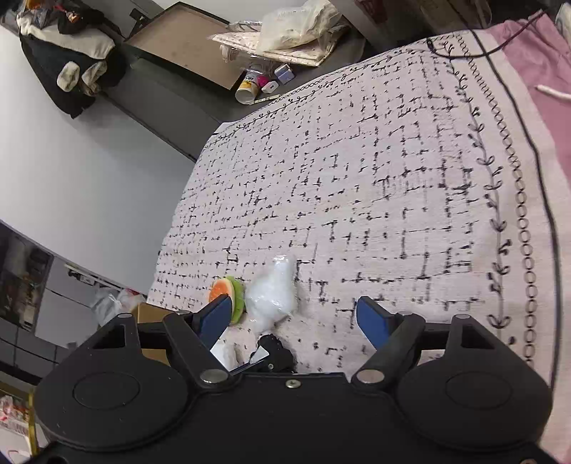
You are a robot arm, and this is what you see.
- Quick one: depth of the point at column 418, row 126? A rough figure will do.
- 26 cm
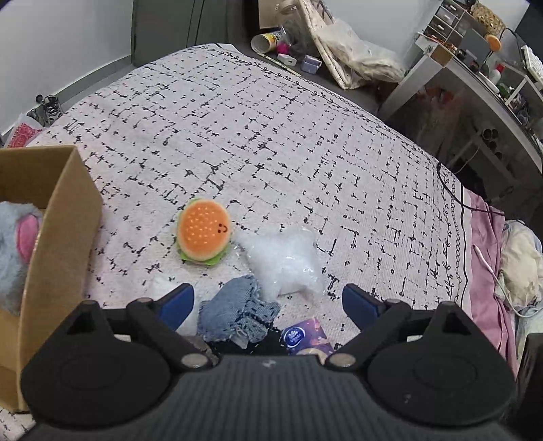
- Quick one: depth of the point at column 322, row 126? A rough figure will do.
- 39 cm
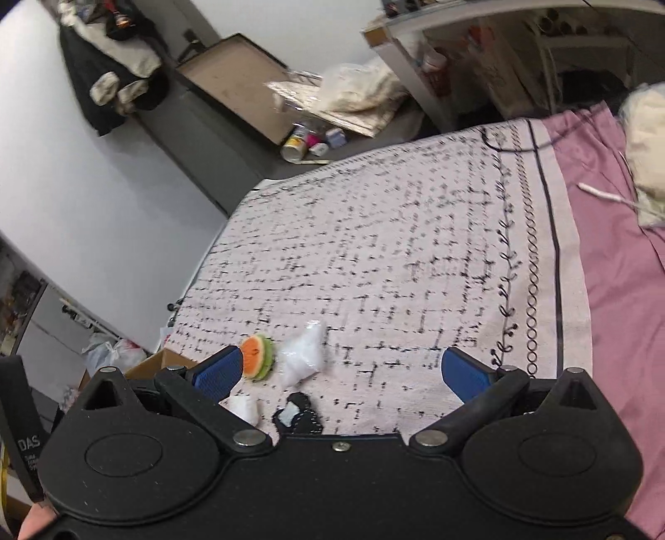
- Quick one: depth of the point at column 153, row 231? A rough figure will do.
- 141 cm
